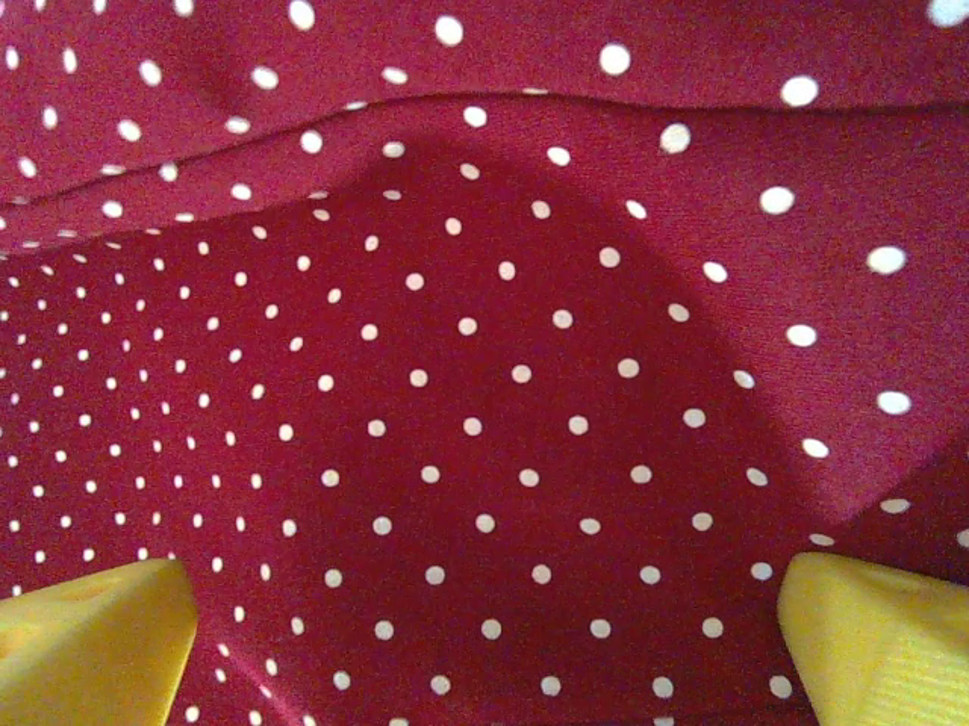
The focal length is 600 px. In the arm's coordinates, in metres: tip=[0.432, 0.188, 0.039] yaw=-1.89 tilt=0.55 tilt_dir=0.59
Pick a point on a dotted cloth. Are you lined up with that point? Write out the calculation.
Dotted cloth: at (500, 394)
Spot straight below the gripper: (525, 548)
Error right in the picture ≈ -0.007 m
Error up in the picture ≈ 0.027 m
Picture right, in the arm's axes = (cos(yaw), sin(yaw)) = (cos(-1.89), sin(-1.89)) = (-0.314, -0.949)
Picture up, in the arm's axes = (-sin(yaw), cos(yaw)) = (0.949, -0.314)
Move = error right · picture right + error up · picture up = -0.007 · (-0.314, -0.949) + 0.027 · (0.949, -0.314) = (0.028, -0.002) m
Goal = tip + move = (0.432, 0.188) + (0.028, -0.002) = (0.460, 0.186) m
Distance to move = √(0.028² + (-0.002)²) = 0.028 m
Lined up (within 0.02 m)? 0.028 ≥ 0.02, so no
